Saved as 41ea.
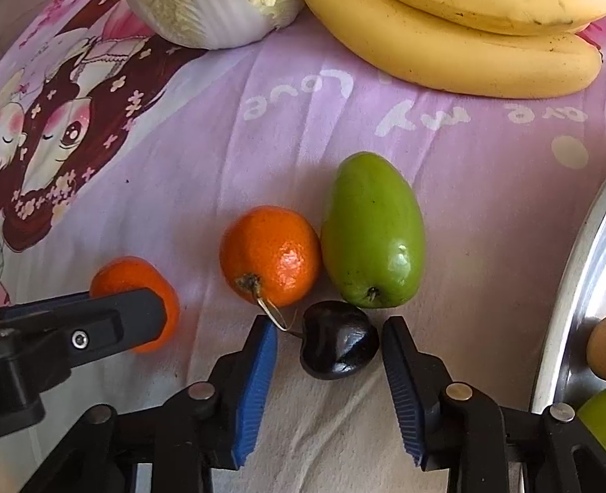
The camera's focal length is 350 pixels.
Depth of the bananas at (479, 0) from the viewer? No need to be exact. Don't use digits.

Ten centimetres

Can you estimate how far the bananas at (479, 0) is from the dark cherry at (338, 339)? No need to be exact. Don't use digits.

Fourteen centimetres

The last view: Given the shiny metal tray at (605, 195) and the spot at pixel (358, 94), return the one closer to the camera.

The shiny metal tray at (605, 195)

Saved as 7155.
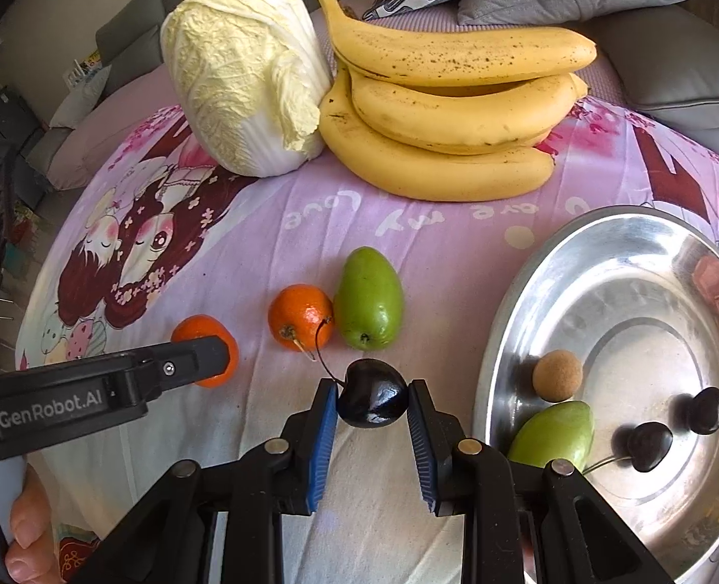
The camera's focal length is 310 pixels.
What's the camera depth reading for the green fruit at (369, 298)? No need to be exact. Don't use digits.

Fifteen centimetres

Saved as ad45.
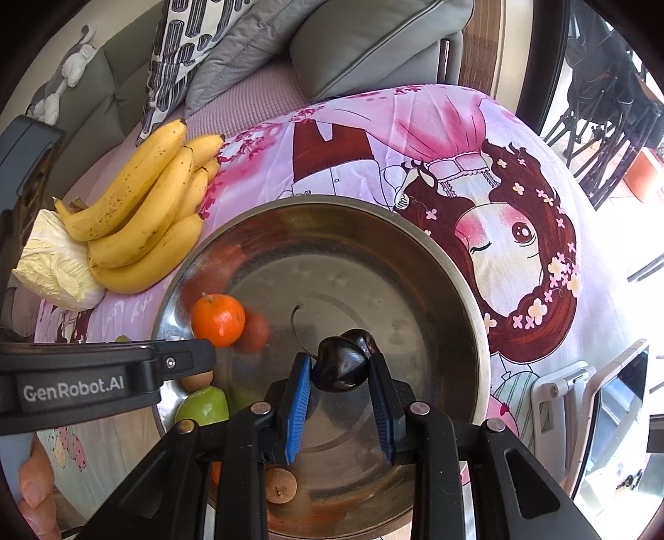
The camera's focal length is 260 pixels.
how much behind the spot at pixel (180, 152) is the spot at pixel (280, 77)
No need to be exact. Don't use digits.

Fourteen centimetres

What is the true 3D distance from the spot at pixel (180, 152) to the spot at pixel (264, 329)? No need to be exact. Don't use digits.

Nineteen centimetres

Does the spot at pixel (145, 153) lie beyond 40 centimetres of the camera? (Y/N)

N

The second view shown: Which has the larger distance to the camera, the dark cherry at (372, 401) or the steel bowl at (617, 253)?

The steel bowl

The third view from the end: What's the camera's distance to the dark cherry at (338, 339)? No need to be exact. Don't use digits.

Eleven centimetres

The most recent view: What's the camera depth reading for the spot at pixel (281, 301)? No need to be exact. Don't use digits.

Nineteen centimetres

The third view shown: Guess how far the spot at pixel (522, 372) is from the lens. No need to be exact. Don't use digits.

Thirteen centimetres

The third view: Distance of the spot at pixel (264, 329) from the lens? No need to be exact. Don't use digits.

Eighteen centimetres

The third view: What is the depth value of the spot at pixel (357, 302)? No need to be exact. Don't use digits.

Eighteen centimetres

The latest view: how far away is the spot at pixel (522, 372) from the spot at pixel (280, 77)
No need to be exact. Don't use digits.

Fifty-three centimetres

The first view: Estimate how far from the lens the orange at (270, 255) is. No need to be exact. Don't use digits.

Twelve centimetres

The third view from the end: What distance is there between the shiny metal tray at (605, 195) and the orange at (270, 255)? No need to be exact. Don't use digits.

Twelve centimetres

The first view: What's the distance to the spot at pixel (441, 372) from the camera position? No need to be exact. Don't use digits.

Nine centimetres

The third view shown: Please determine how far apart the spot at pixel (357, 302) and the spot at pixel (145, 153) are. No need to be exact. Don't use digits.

Twenty-three centimetres

